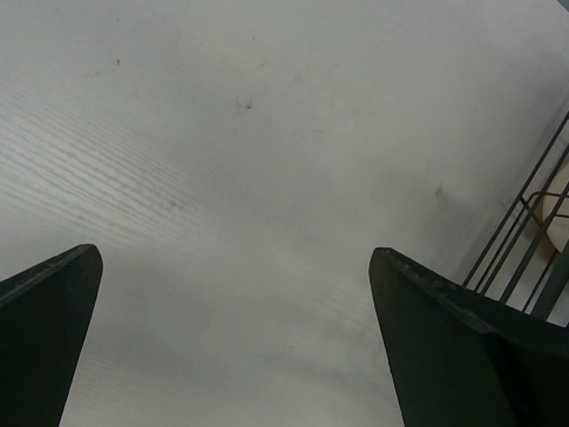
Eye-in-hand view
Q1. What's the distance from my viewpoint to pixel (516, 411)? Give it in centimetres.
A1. 7.1 cm

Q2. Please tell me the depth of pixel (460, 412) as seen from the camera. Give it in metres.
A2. 0.090 m

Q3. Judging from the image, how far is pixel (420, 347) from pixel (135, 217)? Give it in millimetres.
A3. 227 mm

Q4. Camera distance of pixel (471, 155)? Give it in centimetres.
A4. 42.9 cm

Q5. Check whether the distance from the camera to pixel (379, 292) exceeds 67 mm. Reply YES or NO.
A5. YES

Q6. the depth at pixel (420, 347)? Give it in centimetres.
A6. 11.0 cm

